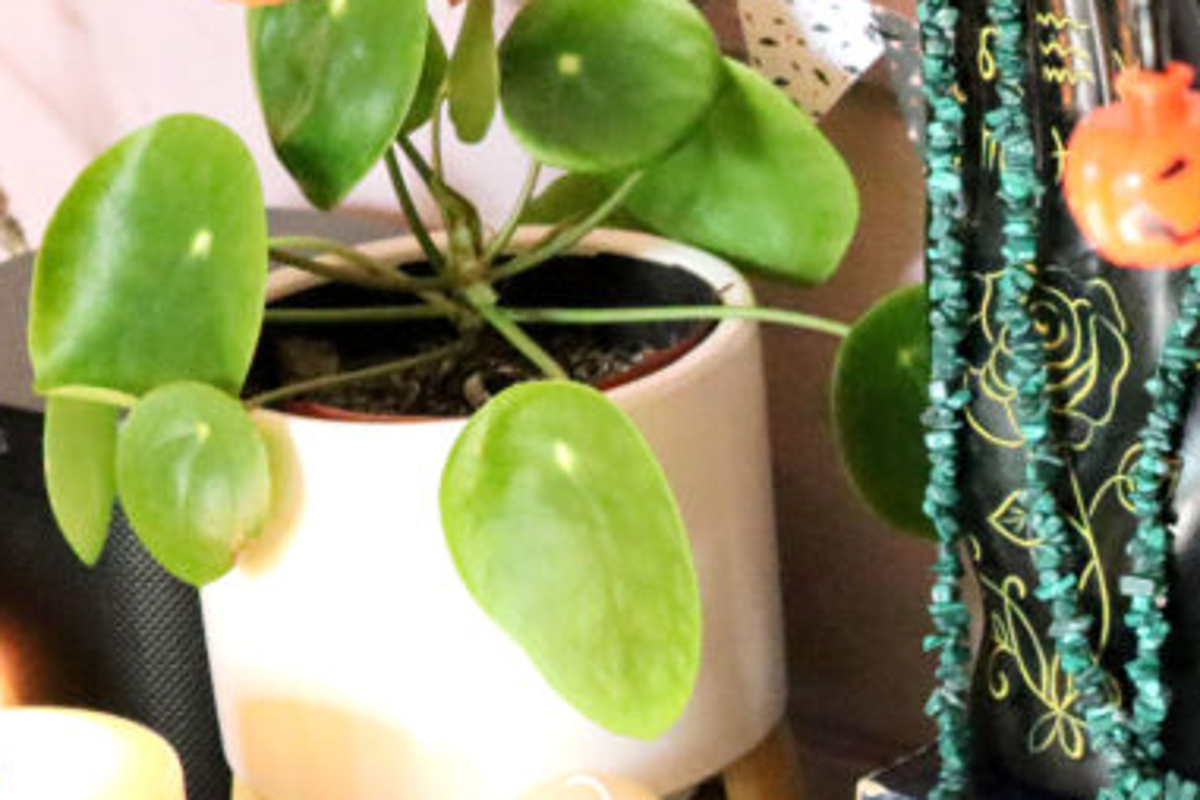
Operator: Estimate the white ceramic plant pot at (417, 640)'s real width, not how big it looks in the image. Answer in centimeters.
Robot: Around 14.6 cm.
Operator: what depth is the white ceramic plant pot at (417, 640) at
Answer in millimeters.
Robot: Around 1302 mm.
